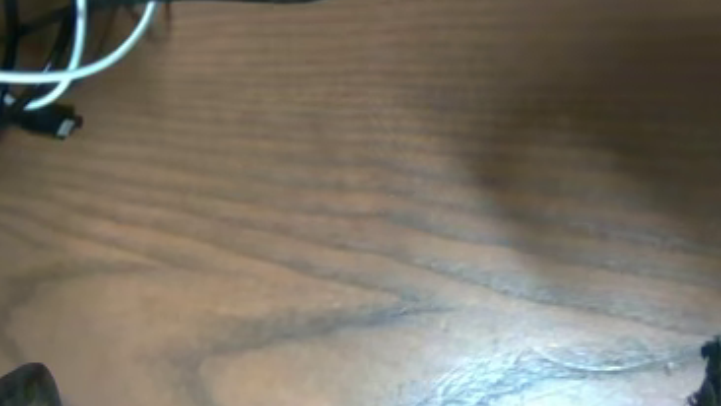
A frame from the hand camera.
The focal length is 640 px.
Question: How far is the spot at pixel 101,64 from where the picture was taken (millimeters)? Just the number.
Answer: 243

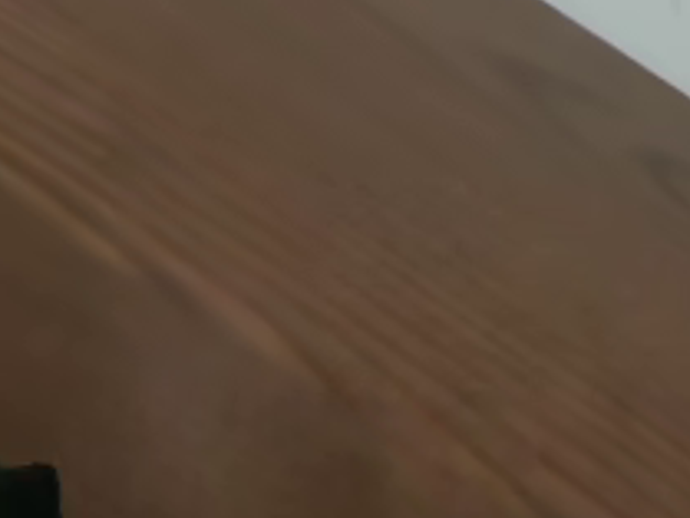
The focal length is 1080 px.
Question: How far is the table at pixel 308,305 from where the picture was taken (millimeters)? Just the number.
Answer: 350

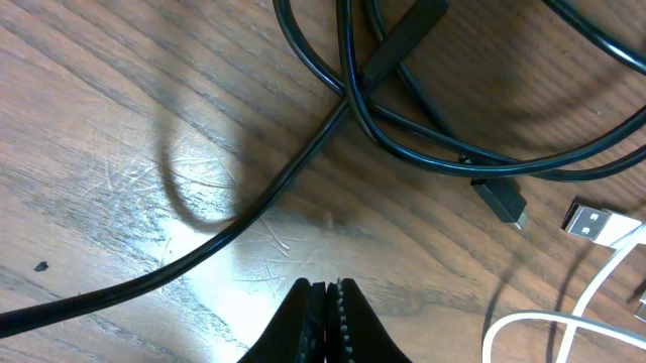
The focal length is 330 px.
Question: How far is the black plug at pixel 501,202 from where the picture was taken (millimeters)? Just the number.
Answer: 118

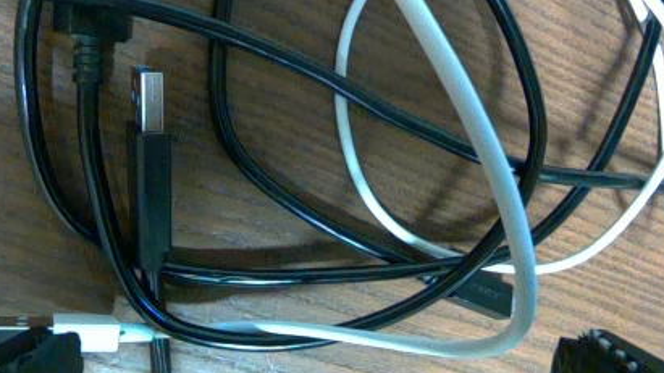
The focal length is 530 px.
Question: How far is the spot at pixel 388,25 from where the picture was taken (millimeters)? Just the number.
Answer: 140

